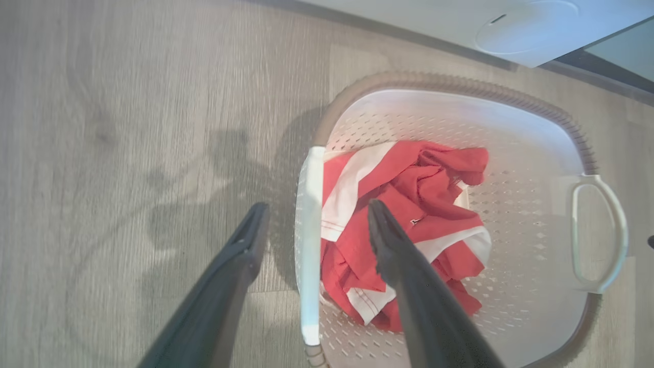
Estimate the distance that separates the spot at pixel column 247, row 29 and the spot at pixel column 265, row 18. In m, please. 0.028 m.
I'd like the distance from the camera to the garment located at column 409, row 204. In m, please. 0.259 m.
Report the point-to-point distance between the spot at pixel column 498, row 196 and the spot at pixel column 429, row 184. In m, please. 0.094 m.
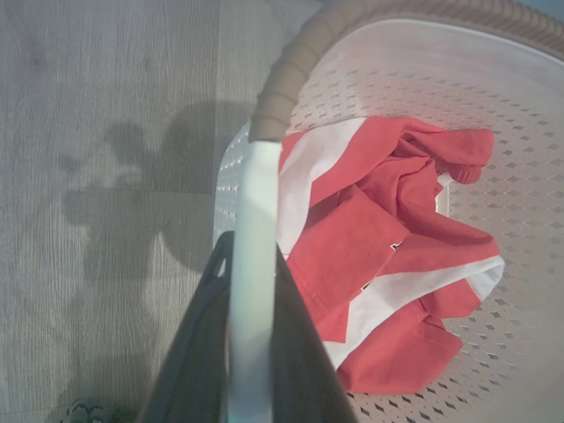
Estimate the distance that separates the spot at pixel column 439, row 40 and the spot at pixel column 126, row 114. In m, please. 0.392 m.
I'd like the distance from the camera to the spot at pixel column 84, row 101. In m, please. 0.360 m.
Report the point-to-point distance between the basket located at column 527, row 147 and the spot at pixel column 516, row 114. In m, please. 0.040 m.
